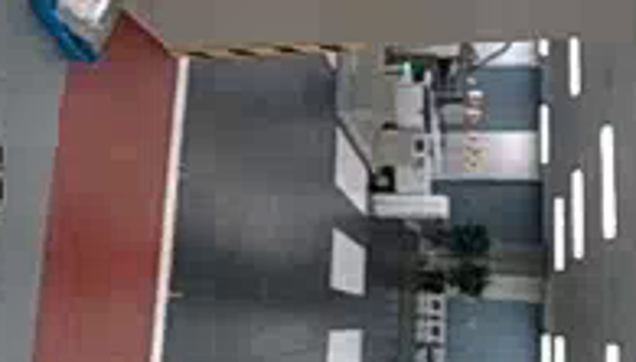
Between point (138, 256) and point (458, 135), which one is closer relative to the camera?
point (138, 256)

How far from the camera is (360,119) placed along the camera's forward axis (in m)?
6.853

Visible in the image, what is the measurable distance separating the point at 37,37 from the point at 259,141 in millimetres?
2387

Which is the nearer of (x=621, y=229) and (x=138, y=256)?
(x=138, y=256)

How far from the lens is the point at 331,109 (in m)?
6.468

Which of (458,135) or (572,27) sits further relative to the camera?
(458,135)

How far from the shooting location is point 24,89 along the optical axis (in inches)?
76.64

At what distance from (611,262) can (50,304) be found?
7416 millimetres

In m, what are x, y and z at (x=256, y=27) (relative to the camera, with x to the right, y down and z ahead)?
(-0.234, -0.566, 2.597)

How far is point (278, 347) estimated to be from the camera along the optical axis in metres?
4.790

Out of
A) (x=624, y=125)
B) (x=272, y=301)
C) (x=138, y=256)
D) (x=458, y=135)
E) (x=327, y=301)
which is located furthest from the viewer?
(x=458, y=135)

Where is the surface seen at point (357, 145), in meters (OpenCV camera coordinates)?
(0.398, -0.391, 7.759)

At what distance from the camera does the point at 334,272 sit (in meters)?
6.622

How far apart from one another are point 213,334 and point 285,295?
1.423m

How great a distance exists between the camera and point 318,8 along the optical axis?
241.2 cm

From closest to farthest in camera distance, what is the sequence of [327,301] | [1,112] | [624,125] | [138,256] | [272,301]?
[1,112], [138,256], [272,301], [327,301], [624,125]

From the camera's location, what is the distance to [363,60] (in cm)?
688.0

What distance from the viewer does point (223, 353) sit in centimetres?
372.7

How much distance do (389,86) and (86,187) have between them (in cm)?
490.8

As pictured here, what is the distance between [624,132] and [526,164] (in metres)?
6.275

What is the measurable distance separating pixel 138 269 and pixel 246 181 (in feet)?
4.588

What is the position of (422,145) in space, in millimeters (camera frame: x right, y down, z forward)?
(1272, -453, 9049)

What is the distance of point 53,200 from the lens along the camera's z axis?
212.6 cm
